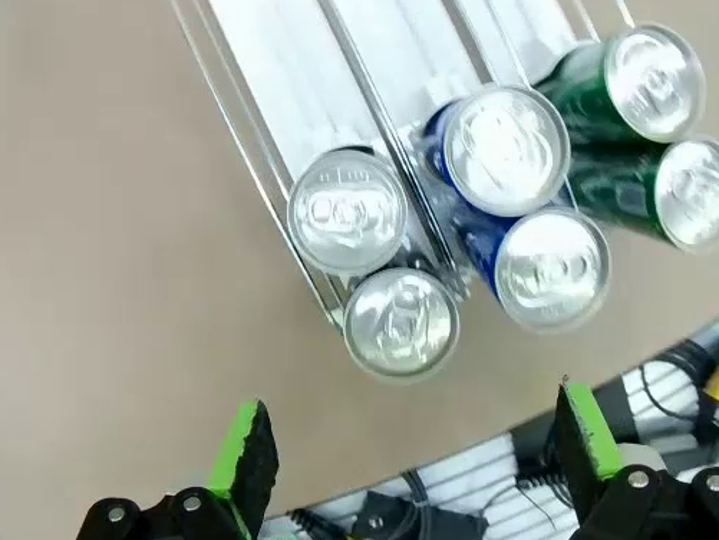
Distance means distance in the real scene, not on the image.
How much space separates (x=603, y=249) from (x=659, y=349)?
0.220 metres

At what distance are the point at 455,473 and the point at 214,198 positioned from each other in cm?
40.2

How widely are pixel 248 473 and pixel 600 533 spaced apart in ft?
0.286

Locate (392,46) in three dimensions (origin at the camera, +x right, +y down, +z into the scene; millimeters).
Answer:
(21, -144, 315)

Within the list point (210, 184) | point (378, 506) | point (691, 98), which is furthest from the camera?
point (378, 506)

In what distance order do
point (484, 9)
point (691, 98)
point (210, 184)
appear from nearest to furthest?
point (691, 98), point (484, 9), point (210, 184)

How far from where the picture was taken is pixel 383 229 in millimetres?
219

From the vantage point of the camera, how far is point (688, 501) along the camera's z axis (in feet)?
0.285

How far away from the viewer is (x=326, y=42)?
0.315 metres

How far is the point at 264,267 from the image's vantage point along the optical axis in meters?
0.355

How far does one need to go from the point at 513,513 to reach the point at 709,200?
0.483 metres

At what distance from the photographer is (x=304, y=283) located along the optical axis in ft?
1.170

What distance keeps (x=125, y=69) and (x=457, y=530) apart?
57.7 centimetres

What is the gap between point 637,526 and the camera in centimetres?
8.2

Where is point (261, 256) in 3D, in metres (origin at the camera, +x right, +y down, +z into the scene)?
(-0.067, -0.009, 0.353)

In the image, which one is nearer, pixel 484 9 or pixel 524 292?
pixel 524 292

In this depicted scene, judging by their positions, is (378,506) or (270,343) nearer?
(270,343)

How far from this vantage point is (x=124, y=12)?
316 millimetres

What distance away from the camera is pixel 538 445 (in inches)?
20.71

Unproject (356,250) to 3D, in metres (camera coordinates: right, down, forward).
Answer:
(-0.001, -0.008, 0.221)

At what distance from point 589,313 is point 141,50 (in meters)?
0.327

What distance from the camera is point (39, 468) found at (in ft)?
1.332

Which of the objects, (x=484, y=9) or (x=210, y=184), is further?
(x=210, y=184)
